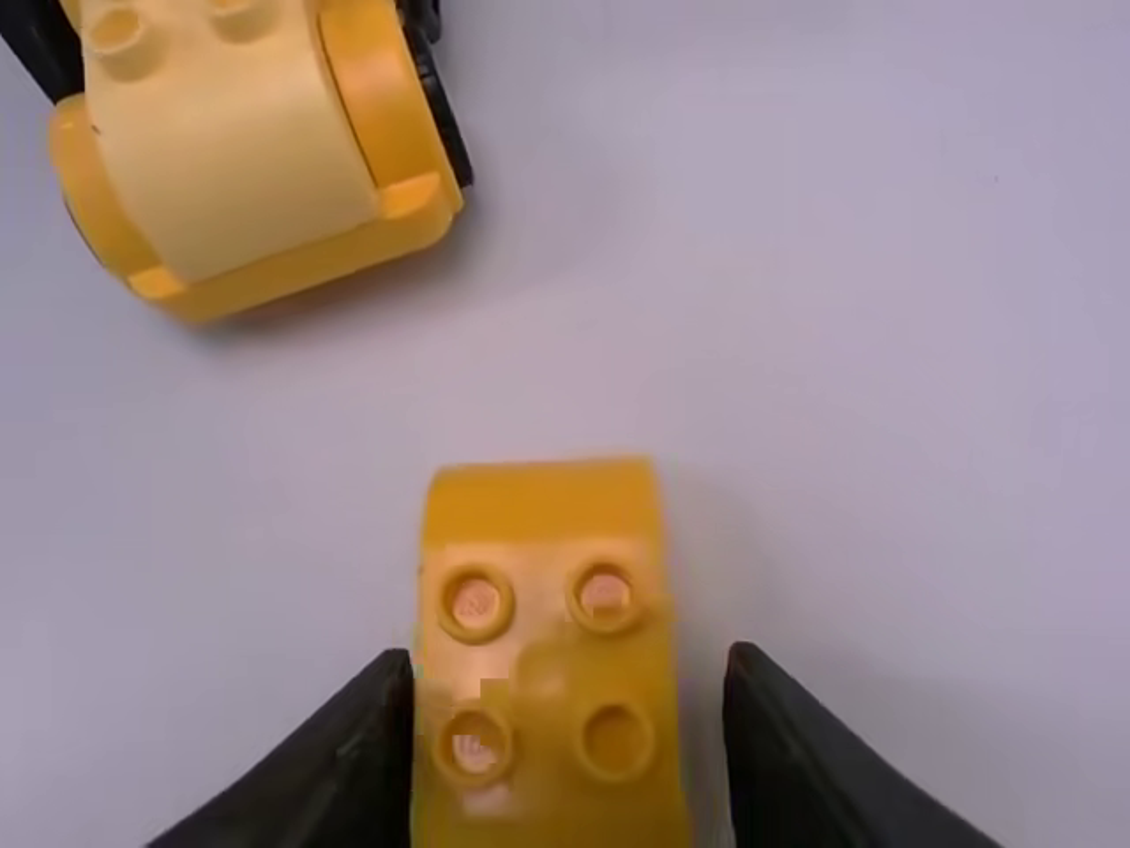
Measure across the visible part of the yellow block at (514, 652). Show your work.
True span ~ 3.1 cm
Endpoints: (415, 652), (675, 652)
Span in the image = 675 - 415 = 260 px
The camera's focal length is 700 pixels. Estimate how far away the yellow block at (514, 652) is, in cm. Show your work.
Distance from the camera = focal length * true span / span in the image = 700 * 3.1 / 260 = 8.3 cm
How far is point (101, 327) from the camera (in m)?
0.13
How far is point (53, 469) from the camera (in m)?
0.12
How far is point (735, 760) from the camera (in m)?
0.09
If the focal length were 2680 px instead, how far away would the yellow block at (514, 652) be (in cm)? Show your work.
Distance from the camera = focal length * true span / span in the image = 2680 * 3.1 / 260 = 32.0 cm
